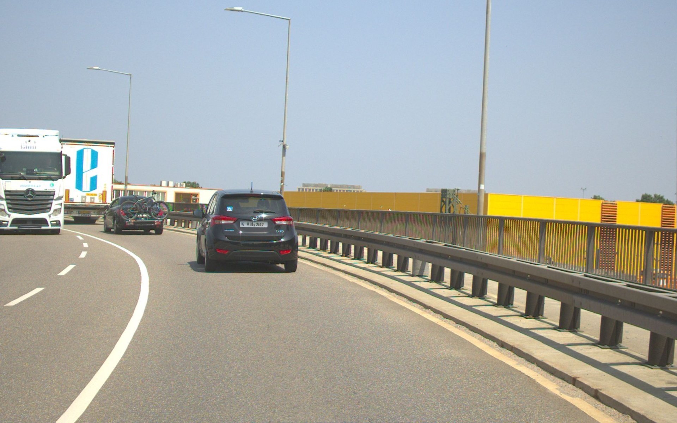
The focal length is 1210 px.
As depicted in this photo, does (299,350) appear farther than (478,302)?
No

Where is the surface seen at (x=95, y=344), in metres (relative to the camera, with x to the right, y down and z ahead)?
(-2.35, 1.32, 11.76)

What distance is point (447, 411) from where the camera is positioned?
8540mm

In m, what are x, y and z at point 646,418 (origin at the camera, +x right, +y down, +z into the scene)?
(2.06, 1.39, 8.01)

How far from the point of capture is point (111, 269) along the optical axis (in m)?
22.4

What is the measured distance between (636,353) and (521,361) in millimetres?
1057

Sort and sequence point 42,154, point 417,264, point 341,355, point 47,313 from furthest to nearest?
1. point 42,154
2. point 417,264
3. point 47,313
4. point 341,355

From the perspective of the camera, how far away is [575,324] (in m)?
12.6

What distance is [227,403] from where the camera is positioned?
8.61m

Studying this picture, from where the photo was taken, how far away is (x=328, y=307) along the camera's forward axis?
15.8 meters

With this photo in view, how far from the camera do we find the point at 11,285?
742 inches

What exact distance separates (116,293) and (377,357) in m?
7.44

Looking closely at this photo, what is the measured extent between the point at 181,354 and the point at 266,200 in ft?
37.7

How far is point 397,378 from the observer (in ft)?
32.6

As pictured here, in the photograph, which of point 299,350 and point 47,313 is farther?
point 47,313

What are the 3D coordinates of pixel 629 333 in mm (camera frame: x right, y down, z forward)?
(2898, 1246, 11956)

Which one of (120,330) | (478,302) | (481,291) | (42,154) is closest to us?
(120,330)

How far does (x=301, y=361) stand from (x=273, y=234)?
11.7 metres

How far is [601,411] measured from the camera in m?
8.53

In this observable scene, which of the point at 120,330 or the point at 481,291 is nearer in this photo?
the point at 120,330

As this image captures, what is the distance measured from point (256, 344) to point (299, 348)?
516 mm

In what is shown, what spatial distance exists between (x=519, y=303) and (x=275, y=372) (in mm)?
5885

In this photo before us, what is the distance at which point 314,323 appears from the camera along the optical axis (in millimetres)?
13802
